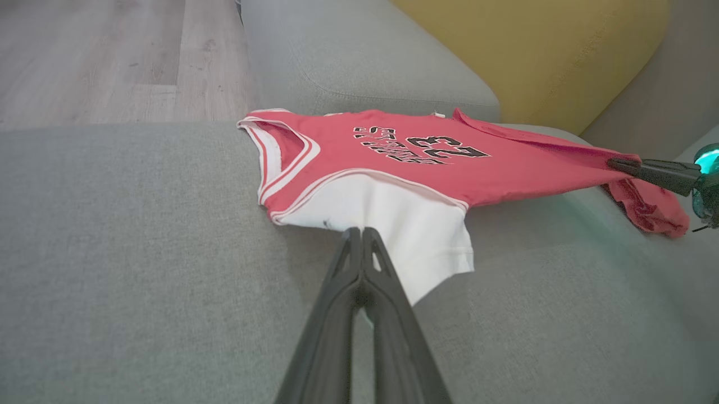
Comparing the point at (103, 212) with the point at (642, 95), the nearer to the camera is the point at (103, 212).
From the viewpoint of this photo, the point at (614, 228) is 37.2 cm away.
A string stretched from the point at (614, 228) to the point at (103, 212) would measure 58.4 cm.
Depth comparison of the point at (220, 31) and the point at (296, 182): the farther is the point at (220, 31).
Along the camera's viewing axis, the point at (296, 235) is 23.0 cm out.
